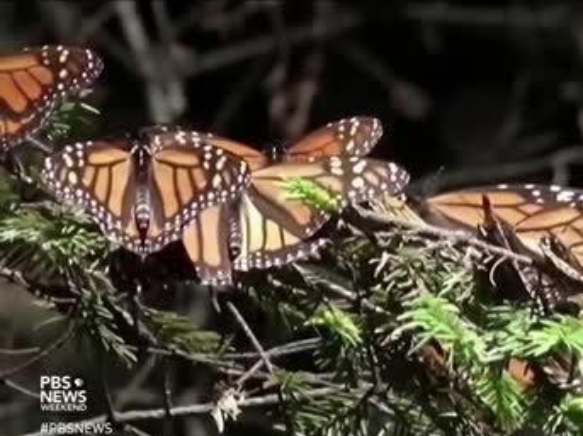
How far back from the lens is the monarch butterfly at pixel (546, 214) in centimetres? 75.0
